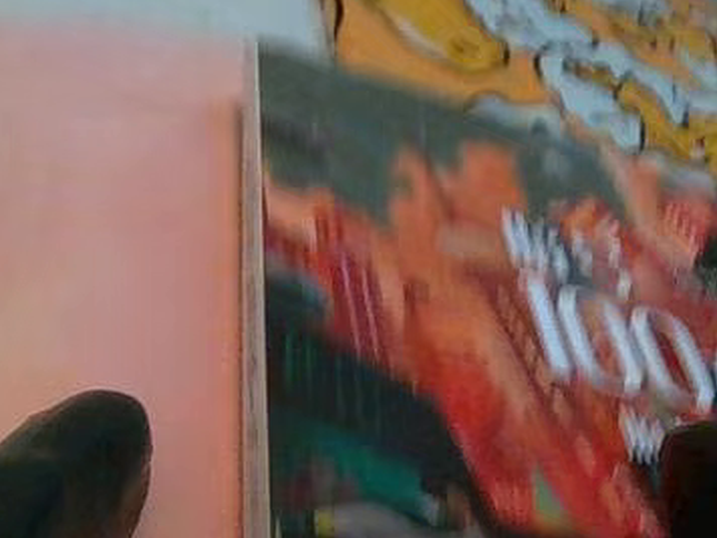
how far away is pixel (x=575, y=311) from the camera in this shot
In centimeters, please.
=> 17.2 centimeters
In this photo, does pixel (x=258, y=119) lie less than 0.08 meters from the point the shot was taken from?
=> no
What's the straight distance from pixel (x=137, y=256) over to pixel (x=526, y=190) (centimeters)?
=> 9.4 centimeters
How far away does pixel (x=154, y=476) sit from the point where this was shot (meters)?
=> 0.115 meters
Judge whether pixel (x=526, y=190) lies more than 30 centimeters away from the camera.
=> no
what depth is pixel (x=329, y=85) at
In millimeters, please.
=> 193 millimeters
